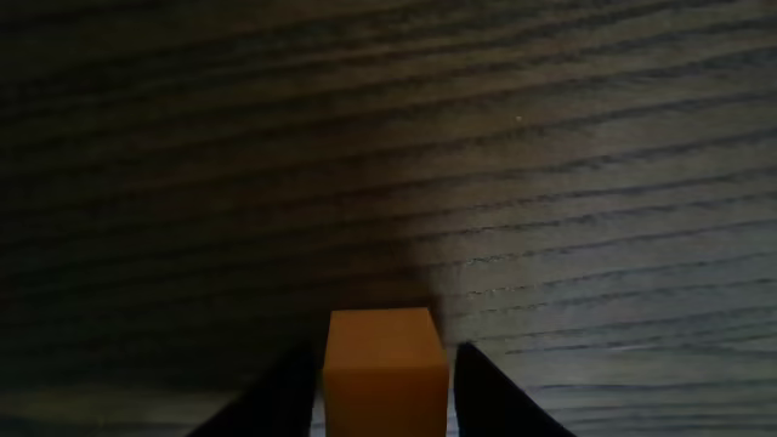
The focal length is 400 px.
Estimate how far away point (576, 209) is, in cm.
10.7
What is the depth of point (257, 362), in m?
0.109
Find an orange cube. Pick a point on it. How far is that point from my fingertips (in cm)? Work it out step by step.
Where the fingertips would meet: pixel (380, 365), depth: about 9.6 cm
Orange cube: pixel (384, 363), depth: about 8.0 cm
Ahead = object depth - fingertip depth = 8.0 - 9.6 = -1.6 cm
Right of the fingertips: about 0.1 cm
Down from the fingertips: about -0.7 cm
Distance = sqrt(ahead^2 + right^2 + down^2) = sqrt((-1.6)^2 + 0.1^2 + (-0.7)^2) = 1.7 cm
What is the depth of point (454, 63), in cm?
9.7
